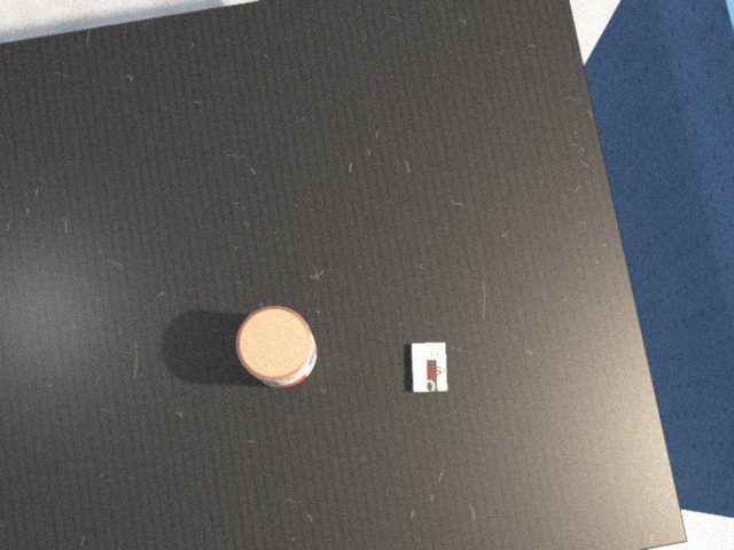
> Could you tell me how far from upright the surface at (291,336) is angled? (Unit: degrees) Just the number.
90
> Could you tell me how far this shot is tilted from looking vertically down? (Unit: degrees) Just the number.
9
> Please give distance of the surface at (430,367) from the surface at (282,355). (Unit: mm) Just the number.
178
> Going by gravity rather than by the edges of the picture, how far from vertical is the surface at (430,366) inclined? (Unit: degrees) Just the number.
90
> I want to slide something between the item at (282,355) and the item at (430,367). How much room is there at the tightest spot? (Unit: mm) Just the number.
102
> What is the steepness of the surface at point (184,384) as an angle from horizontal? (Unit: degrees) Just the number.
0
